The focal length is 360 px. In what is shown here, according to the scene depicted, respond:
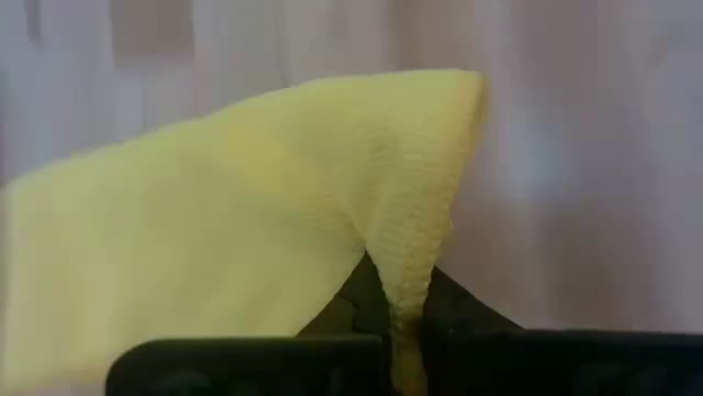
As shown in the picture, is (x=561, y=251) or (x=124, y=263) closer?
(x=561, y=251)

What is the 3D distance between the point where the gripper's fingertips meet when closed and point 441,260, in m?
0.036

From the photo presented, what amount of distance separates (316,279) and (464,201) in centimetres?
6.2

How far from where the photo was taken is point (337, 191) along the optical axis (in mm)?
122

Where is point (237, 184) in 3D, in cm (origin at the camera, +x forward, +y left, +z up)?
(14.0, 4.5, 0.6)

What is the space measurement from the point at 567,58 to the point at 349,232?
100mm

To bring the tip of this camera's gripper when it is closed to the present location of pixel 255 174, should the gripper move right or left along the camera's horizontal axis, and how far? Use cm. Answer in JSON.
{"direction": "left", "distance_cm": 4.8}

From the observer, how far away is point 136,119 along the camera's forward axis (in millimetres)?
170

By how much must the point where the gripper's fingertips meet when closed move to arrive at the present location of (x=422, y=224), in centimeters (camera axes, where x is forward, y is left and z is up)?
(-1.8, -0.7, 1.2)

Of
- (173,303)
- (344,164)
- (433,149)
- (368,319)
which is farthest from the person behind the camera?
(173,303)

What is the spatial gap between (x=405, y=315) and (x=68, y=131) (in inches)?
7.66

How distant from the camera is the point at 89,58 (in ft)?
0.585

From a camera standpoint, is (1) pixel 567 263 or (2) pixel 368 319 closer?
(2) pixel 368 319

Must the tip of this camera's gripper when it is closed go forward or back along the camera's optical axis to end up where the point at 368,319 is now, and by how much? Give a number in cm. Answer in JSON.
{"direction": "back", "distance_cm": 4.6}

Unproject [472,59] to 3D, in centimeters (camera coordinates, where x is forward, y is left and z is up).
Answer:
(13.5, -4.6, 5.3)

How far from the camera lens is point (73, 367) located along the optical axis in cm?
16.3

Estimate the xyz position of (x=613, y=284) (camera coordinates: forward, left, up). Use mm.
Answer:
(122, -90, -29)

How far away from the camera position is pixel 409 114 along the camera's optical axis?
0.336 ft

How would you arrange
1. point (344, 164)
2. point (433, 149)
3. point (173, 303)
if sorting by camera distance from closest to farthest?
point (433, 149) < point (344, 164) < point (173, 303)

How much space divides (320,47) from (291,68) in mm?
15

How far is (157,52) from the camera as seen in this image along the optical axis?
169 millimetres

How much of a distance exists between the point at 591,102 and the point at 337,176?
9.4 centimetres

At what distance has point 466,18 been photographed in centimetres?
13.6

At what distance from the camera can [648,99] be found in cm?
12.1

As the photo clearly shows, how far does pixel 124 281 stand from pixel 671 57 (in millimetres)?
228

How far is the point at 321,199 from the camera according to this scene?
0.416 feet

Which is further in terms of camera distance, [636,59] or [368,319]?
[636,59]
